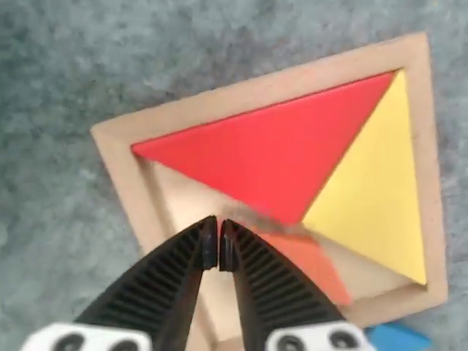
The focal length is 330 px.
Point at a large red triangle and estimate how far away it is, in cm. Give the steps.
Location: (270, 156)
Endpoints: (262, 109), (294, 222)
Apparent size = sqrt((294 - 262)^2 + (222 - 109)^2) = 117 px
Physical size: about 4.7 cm
Distance from the camera = focal length * physical size / apparent size = 330 * 4.7 / 117 = 13.3 cm
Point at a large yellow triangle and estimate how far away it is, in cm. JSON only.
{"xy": [364, 208], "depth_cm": 13.6}
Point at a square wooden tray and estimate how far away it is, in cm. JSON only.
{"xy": [163, 201], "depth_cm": 13.1}
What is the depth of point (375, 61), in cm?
11.8
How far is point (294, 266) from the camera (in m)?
0.098
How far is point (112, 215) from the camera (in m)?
0.135
